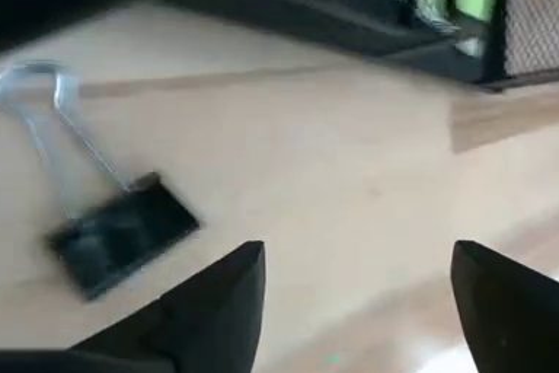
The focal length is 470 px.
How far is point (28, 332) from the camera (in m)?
0.112
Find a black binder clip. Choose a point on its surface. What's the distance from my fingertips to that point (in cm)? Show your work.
Where the fingertips would meet: at (363, 264), depth ≈ 11.0 cm
Black binder clip: at (114, 236), depth ≈ 11.7 cm
Ahead = object depth - fingertip depth = 11.7 - 11.0 = 0.7 cm
Right of the fingertips ≈ -6.1 cm
Down from the fingertips ≈ -0.6 cm
Straight-line distance = sqrt(ahead^2 + right^2 + down^2) = sqrt(0.7^2 + (-6.1)^2 + (-0.6)^2) = 6.2 cm
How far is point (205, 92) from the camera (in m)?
0.138
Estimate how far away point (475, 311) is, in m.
0.093
